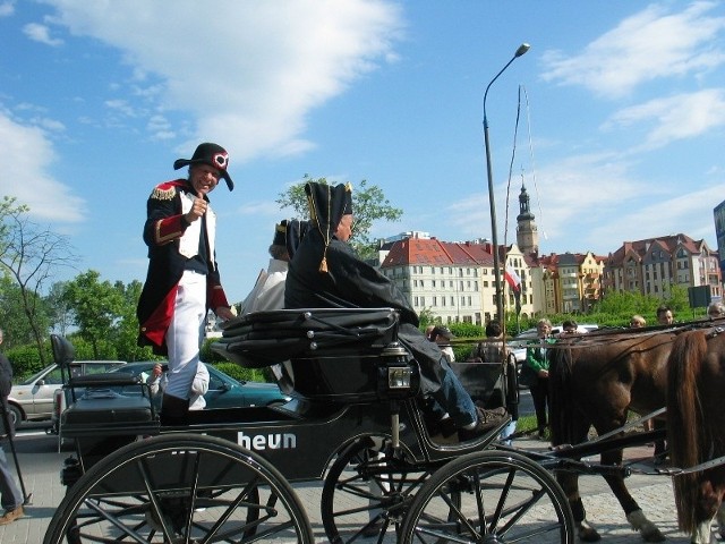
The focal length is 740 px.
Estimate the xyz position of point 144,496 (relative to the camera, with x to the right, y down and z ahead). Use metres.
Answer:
(-1.15, 1.19, 3.93)

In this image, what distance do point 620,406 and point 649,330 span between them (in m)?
0.78

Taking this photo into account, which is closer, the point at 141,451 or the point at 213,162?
the point at 141,451

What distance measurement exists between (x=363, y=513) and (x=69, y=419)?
3.79 meters

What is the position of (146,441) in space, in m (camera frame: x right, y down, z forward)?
(-0.98, 0.77, 3.37)

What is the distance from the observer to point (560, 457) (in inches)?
179

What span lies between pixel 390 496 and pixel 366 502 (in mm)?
3030

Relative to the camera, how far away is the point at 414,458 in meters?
3.88

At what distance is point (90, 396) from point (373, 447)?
168 cm

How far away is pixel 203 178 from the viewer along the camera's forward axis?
4.23m

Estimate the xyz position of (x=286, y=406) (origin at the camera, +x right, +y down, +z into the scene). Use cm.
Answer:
(-46, 80, 445)

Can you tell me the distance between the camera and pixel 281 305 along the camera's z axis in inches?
184

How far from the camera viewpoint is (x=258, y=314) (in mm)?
3645

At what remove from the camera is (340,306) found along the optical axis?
3.94 metres

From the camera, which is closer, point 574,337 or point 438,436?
point 438,436

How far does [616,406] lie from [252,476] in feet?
11.6

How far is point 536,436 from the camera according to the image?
10.1 m

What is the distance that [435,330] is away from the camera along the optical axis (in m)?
6.76

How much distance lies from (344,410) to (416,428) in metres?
0.40

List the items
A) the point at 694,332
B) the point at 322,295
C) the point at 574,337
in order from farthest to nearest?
the point at 574,337 → the point at 694,332 → the point at 322,295

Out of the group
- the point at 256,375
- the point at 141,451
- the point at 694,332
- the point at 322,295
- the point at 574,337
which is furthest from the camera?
the point at 256,375

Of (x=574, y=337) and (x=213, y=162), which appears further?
(x=574, y=337)

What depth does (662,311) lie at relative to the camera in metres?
9.59
